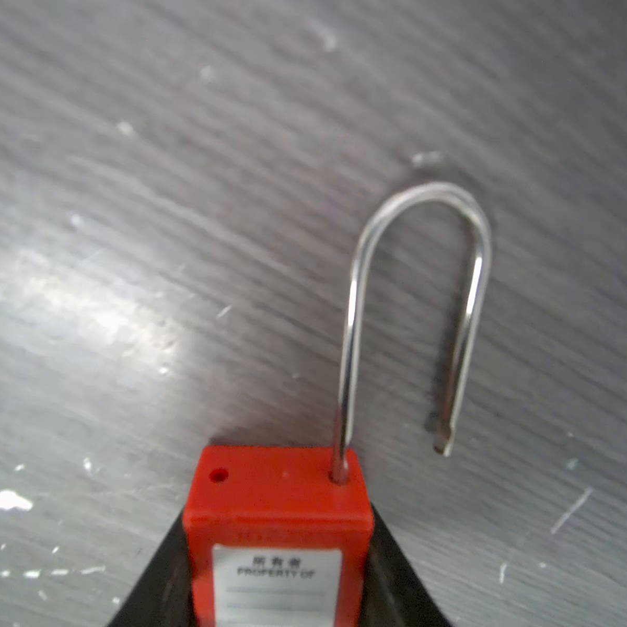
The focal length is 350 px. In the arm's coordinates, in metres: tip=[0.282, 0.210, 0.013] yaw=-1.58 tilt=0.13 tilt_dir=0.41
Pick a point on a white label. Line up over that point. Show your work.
White label: at (276, 586)
Going straight down, the gripper lands at: (275, 516)
Gap right in the picture ~ 0.001 m
Gap up in the picture ~ 0.003 m
Picture right, in the arm's axes = (cos(yaw), sin(yaw)) = (cos(-1.58), sin(-1.58)) = (-0.009, -1.000)
Picture up, in the arm's axes = (-sin(yaw), cos(yaw)) = (1.000, -0.009)
Move = gap right * picture right + gap up * picture up = 0.001 * (-0.009, -1.000) + 0.003 * (1.000, -0.009) = (0.003, -0.001) m
Goal = tip + move = (0.282, 0.210) + (0.003, -0.001) = (0.285, 0.209) m
Length of the move = sqrt(0.003**2 + (-0.001)**2) = 0.003 m
Already lined up (within 0.02 m)? 0.003 < 0.02, so yes
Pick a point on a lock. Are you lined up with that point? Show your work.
Lock: at (276, 521)
Going straight down, the gripper lands at: (275, 516)
Gap right in the picture ~ 0.001 m
Gap up in the picture ~ 0.019 m
Picture right, in the arm's axes = (cos(yaw), sin(yaw)) = (cos(-1.58), sin(-1.58)) = (-0.009, -1.000)
Picture up, in the arm's axes = (-sin(yaw), cos(yaw)) = (1.000, -0.009)
Move = gap right * picture right + gap up * picture up = 0.001 * (-0.009, -1.000) + 0.019 * (1.000, -0.009) = (0.019, -0.001) m
Goal = tip + move = (0.282, 0.210) + (0.019, -0.001) = (0.301, 0.209) m
Length of the move = sqrt(0.019**2 + (-0.001)**2) = 0.019 m
Lined up (within 0.02 m)? 0.019 < 0.02, so yes
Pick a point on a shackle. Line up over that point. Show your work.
Shackle: at (440, 192)
Going straight down, the gripper lands at: (275, 516)
Gap right in the picture ~ 0.031 m
Gap up in the picture ~ 0.077 m
Picture right, in the arm's axes = (cos(yaw), sin(yaw)) = (cos(-1.58), sin(-1.58)) = (-0.009, -1.000)
Picture up, in the arm's axes = (-sin(yaw), cos(yaw)) = (1.000, -0.009)
Move = gap right * picture right + gap up * picture up = 0.031 * (-0.009, -1.000) + 0.077 * (1.000, -0.009) = (0.077, -0.032) m
Goal = tip + move = (0.282, 0.210) + (0.077, -0.032) = (0.359, 0.178) m
Length of the move = sqrt(0.077**2 + (-0.032)**2) = 0.083 m
Already lined up (within 0.02 m)? 0.083 >= 0.02, so no
